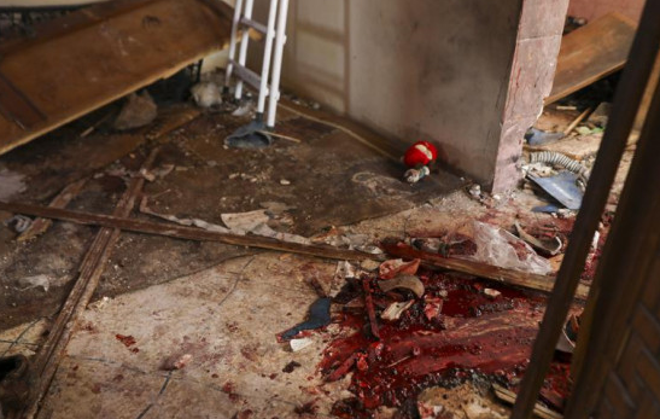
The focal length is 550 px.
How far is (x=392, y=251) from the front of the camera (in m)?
2.97

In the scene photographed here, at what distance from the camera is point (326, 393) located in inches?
83.5

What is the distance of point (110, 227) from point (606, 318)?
261 centimetres

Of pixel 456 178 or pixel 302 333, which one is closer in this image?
pixel 302 333

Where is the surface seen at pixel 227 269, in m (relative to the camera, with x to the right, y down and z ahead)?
(-0.54, 0.32, 2.86)

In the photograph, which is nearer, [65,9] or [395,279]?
[395,279]

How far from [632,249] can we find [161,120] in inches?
157

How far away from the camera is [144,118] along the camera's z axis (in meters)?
4.49

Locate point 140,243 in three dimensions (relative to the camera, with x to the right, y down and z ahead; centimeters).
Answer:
(-109, 19, 306)

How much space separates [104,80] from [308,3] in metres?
1.87

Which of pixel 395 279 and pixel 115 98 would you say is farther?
pixel 115 98

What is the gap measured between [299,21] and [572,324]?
11.9 ft

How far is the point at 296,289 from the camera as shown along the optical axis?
273 cm

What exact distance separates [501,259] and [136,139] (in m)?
2.89

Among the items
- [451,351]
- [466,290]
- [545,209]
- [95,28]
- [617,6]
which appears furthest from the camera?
[617,6]

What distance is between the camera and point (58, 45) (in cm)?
428

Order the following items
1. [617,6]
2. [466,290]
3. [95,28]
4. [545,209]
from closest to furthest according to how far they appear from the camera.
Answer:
[466,290]
[545,209]
[95,28]
[617,6]

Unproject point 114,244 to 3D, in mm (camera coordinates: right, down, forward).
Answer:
(-1227, 198, 3023)

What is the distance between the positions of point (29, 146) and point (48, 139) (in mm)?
171

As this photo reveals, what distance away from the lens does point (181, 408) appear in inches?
79.7

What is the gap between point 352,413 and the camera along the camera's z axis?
2.04m

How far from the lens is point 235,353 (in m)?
2.31

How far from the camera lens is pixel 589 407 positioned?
1530mm
